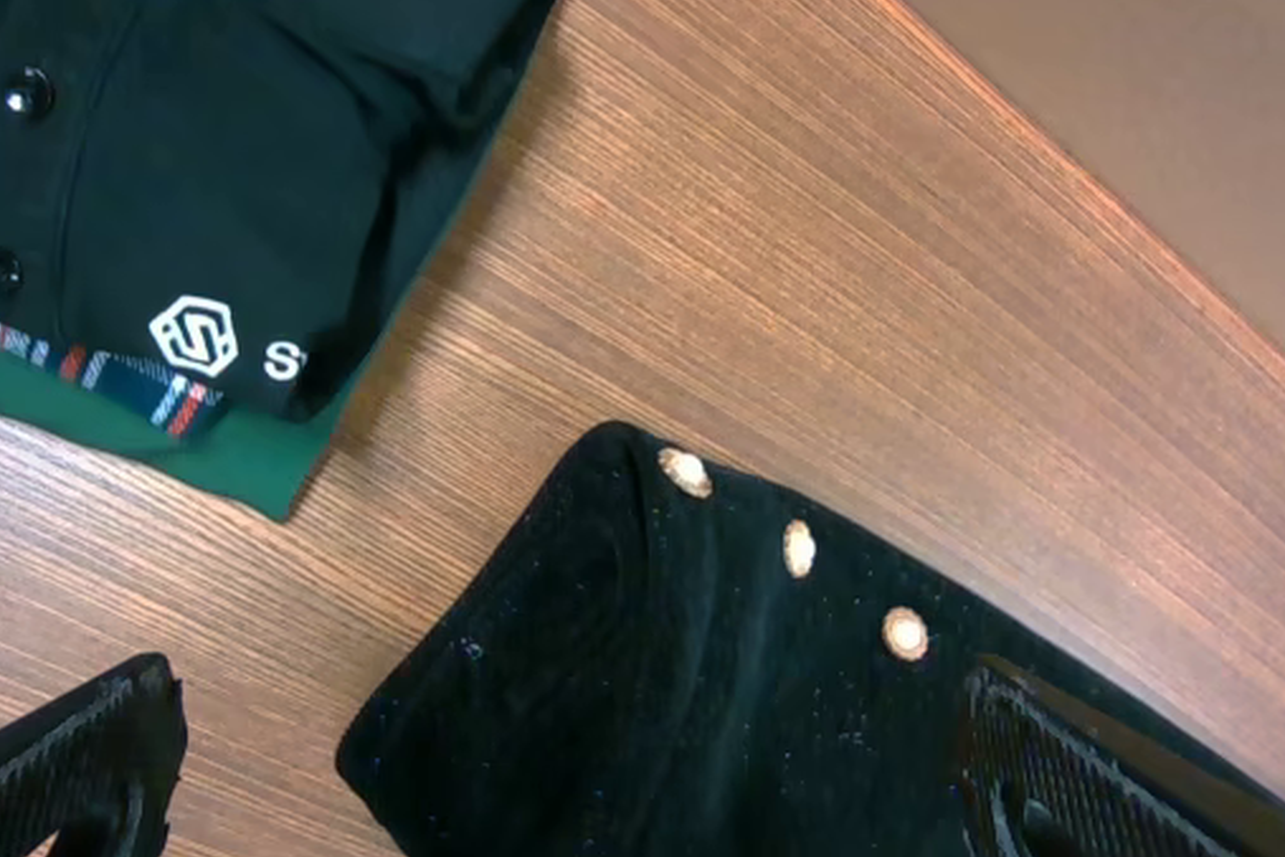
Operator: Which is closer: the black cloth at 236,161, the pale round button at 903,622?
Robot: black cloth
